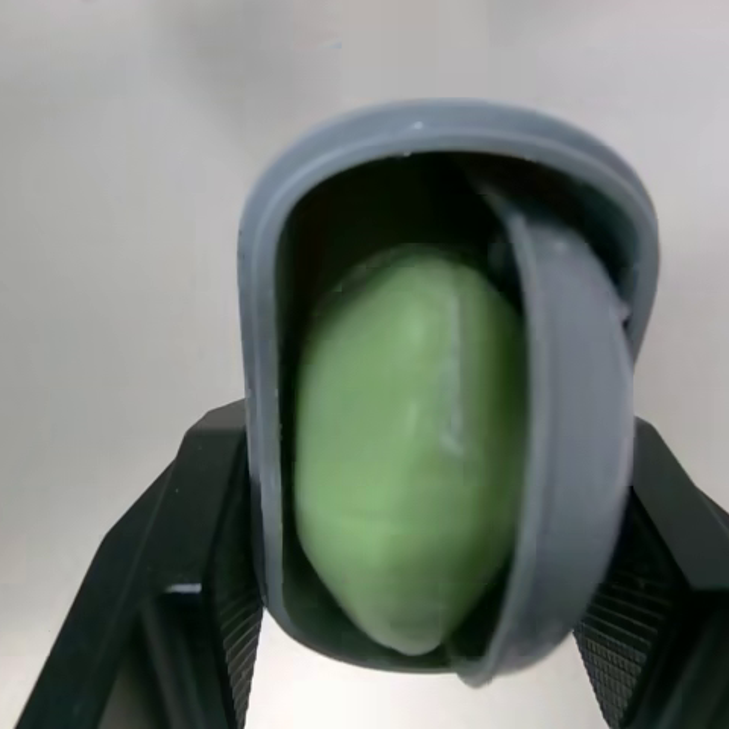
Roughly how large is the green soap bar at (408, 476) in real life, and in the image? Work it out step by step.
Real size ≈ 4.3 cm
Opposite edges: (402, 652), (417, 248)
Size in the image = √((417 − 402)² + (652 − 248)²) = 404 px
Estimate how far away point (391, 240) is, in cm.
6.1
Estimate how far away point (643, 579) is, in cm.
6.1
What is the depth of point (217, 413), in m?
0.074
